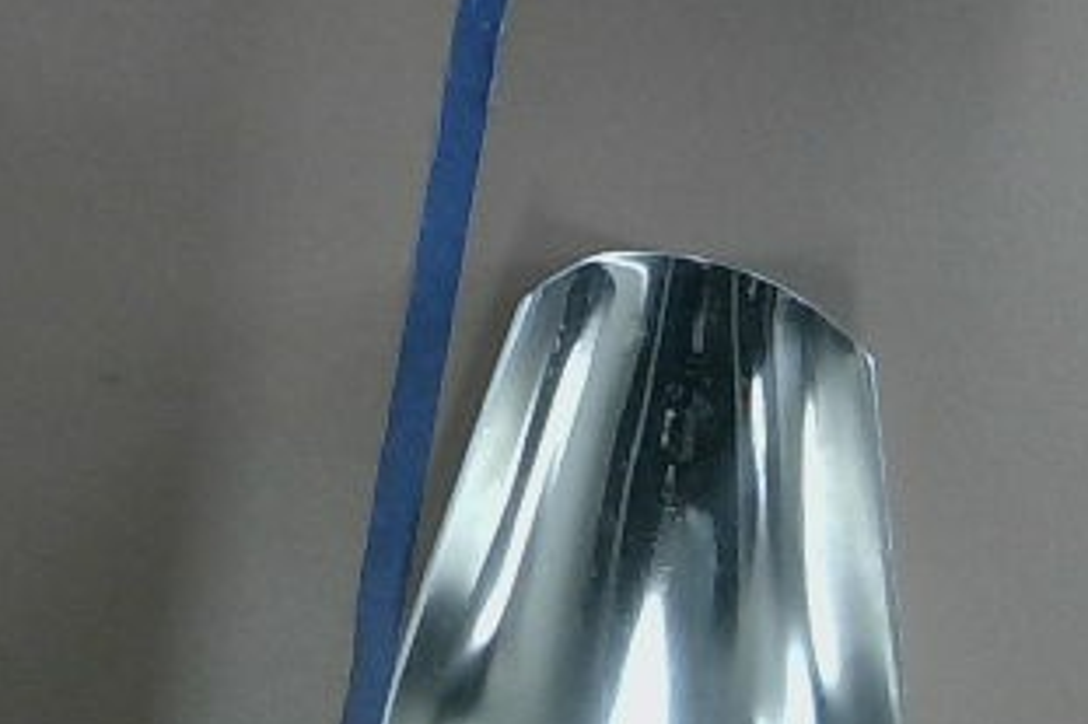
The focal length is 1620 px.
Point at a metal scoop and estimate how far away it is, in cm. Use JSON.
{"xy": [662, 694], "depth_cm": 31.6}
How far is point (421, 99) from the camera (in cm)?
33.8
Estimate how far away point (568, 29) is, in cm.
33.8
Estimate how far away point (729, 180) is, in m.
0.338
